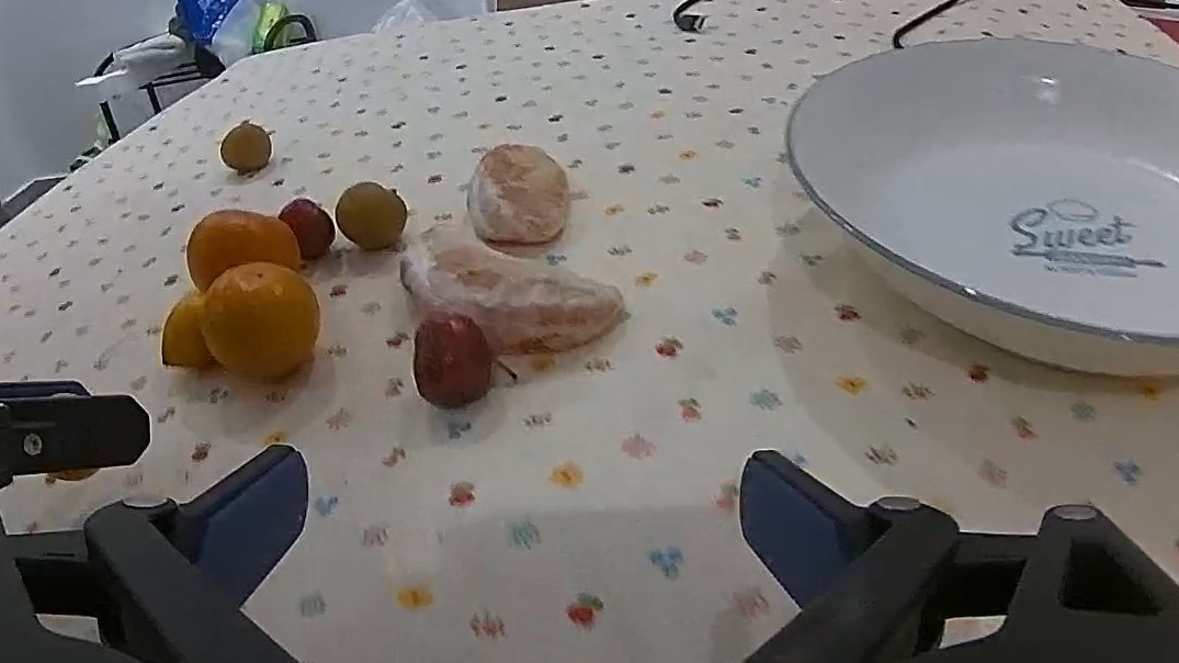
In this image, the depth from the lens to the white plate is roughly 243 millimetres.
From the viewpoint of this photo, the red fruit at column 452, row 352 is 226 millimetres away.
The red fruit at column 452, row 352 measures 22 millimetres across.
